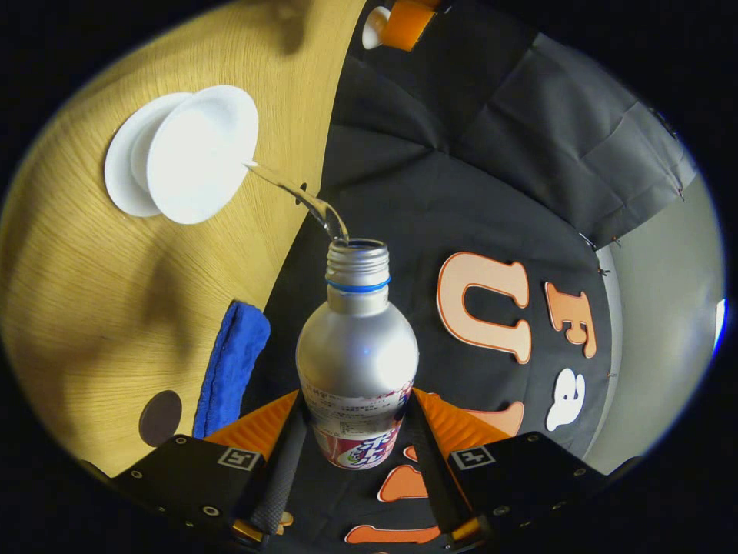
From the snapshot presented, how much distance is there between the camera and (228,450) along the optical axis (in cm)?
5.9

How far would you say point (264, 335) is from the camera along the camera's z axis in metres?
0.357

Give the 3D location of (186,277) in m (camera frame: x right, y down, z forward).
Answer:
(-0.160, -0.001, 0.172)

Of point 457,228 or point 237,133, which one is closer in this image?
point 237,133

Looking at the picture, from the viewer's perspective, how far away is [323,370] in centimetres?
9.4

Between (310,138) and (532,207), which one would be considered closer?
(310,138)

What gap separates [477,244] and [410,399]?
0.554 meters

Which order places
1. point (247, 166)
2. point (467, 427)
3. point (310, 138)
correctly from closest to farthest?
point (467, 427) → point (247, 166) → point (310, 138)

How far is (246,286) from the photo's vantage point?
0.323 meters

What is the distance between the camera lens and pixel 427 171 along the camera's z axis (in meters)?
0.606

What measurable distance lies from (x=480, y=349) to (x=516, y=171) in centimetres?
62.5

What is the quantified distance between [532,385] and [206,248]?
0.735 metres

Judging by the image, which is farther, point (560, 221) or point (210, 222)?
point (560, 221)

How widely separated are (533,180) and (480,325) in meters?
0.588

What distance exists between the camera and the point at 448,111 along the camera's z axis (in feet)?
1.691

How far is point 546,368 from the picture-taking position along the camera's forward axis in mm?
510

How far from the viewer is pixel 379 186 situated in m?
0.583

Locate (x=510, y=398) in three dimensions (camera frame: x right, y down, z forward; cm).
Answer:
(33.9, 31.8, 44.4)

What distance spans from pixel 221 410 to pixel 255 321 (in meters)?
0.154

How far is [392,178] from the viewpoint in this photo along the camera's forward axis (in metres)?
0.590

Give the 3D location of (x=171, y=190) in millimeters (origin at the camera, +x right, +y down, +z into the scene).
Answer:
(-78, -41, 69)

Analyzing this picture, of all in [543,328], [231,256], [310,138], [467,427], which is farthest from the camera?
[543,328]

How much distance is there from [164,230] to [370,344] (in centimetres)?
16.5
